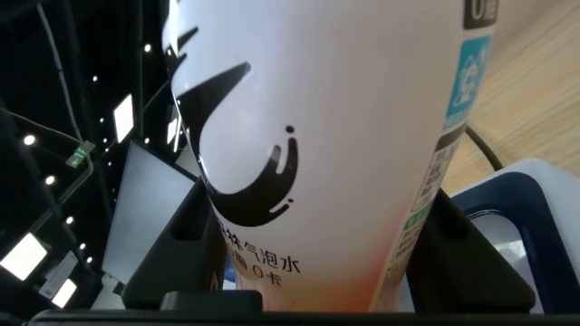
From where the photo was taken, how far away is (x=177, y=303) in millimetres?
61

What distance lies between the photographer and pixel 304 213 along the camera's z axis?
2.46 inches

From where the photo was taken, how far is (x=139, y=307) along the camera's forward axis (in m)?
0.065

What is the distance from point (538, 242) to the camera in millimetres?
96

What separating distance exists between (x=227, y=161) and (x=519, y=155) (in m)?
0.212

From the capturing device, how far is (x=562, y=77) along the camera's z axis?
188 mm

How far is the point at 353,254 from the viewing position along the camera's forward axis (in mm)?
69

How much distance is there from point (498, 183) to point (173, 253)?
119 millimetres

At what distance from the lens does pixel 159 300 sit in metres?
0.065

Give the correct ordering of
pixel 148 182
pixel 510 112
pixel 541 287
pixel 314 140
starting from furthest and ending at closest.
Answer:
pixel 148 182
pixel 510 112
pixel 541 287
pixel 314 140

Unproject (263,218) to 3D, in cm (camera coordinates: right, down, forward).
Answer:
(-0.6, 1.2, 6.6)

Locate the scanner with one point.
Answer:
(520, 185)

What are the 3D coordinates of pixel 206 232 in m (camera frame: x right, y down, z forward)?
(-0.024, 0.020, 0.085)

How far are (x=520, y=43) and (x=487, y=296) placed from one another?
257 millimetres

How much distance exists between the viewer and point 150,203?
0.666 metres

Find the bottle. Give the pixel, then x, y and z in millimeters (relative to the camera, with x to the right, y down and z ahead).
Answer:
(327, 136), at (7, -5, 54)

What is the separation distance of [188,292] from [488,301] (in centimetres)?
6.5

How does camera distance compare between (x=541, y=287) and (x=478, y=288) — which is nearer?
(x=478, y=288)
